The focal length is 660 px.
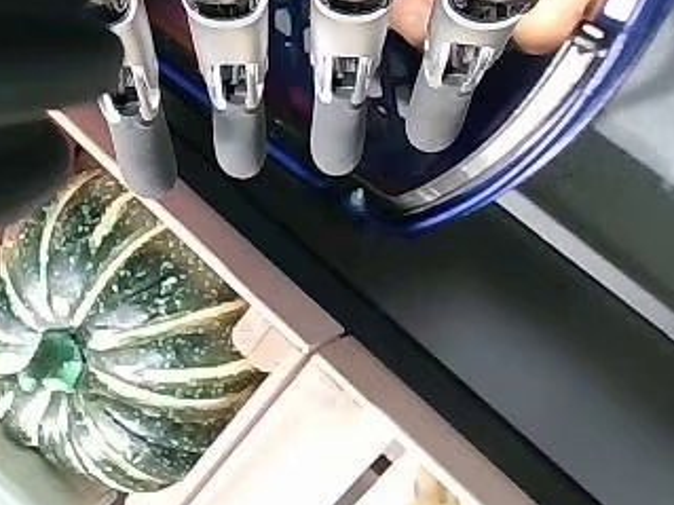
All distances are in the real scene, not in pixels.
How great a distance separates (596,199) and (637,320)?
0.135 m

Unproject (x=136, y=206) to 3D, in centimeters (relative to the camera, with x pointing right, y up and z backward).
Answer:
(-12.9, 3.0, -42.9)

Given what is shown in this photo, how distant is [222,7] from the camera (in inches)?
5.41

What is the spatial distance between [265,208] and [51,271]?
144mm

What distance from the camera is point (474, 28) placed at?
0.460 feet

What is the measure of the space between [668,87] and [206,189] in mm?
462

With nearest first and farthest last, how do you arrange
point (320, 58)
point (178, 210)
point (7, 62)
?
point (7, 62), point (320, 58), point (178, 210)

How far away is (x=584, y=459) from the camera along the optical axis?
1.388 feet

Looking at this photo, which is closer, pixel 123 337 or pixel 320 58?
pixel 320 58

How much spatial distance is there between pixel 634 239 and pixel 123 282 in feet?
1.783

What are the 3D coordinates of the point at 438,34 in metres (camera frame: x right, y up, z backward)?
(0.021, 0.045, -0.149)

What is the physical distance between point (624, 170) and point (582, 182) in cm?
4.2

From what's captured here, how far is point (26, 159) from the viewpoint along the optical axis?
6.2cm

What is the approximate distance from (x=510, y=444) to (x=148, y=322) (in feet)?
0.748

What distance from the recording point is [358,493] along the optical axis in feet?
1.640

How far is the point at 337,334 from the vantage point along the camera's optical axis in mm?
380

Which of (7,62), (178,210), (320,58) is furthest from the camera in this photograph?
(178,210)

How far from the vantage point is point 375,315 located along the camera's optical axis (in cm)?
42.4

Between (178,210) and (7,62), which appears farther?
(178,210)

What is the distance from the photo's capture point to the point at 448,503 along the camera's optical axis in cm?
40.8

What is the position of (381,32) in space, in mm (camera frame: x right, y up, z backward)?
(9, 47, -150)

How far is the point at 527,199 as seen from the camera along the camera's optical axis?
77.5 cm
